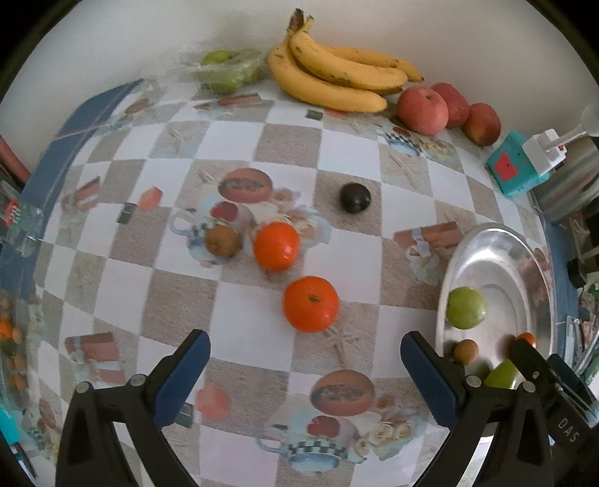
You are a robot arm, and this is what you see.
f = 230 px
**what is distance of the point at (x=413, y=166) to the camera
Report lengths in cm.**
23.0cm

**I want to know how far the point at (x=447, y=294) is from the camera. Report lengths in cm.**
15.6cm

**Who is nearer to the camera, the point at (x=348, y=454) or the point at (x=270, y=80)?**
The point at (x=348, y=454)

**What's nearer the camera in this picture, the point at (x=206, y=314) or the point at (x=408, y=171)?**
The point at (x=206, y=314)

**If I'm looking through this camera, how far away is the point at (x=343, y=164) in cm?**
21.9cm

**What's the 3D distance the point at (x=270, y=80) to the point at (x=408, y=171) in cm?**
24.7cm

